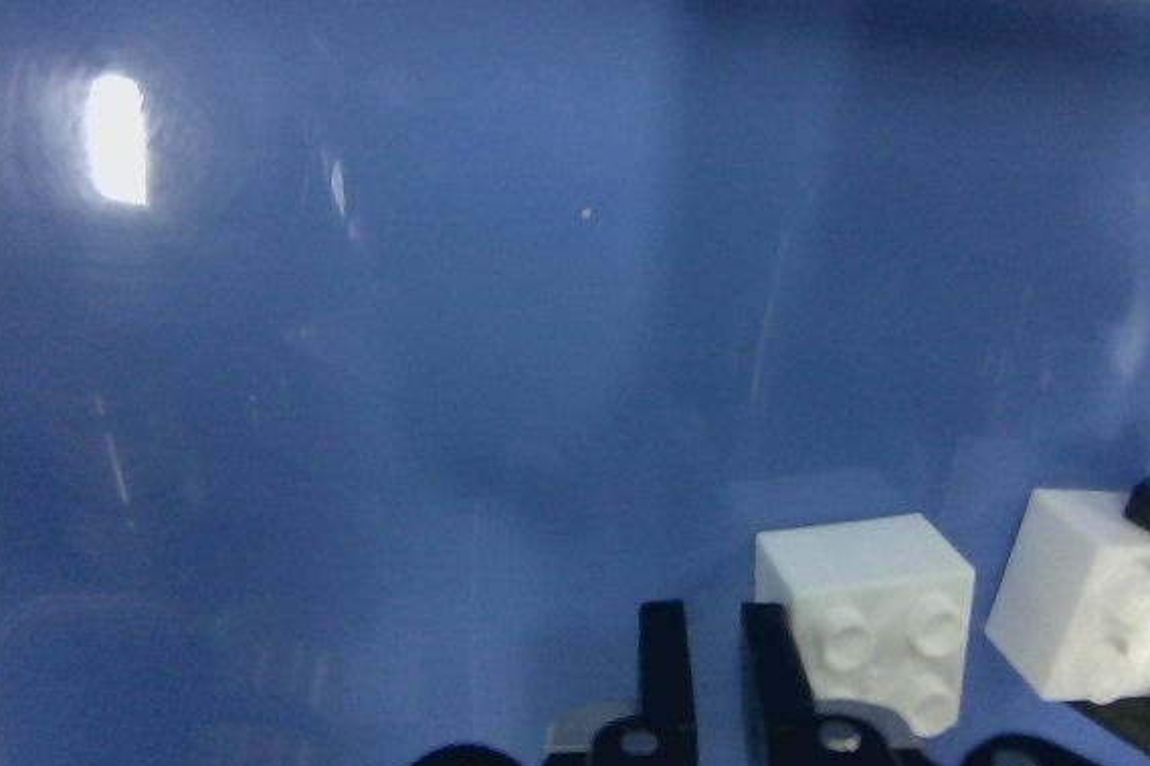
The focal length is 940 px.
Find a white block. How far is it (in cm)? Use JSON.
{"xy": [874, 591], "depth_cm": 15.0}
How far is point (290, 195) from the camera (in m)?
0.13
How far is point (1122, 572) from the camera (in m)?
0.16
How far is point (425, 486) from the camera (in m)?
0.15
